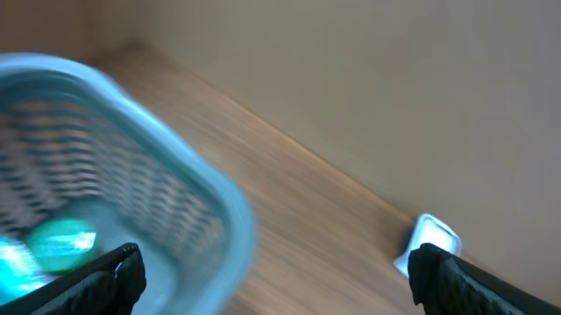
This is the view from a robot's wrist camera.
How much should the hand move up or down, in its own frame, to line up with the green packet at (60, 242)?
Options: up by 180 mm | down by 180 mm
down by 180 mm
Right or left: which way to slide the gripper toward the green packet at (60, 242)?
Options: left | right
left
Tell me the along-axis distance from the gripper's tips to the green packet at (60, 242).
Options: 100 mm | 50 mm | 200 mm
200 mm
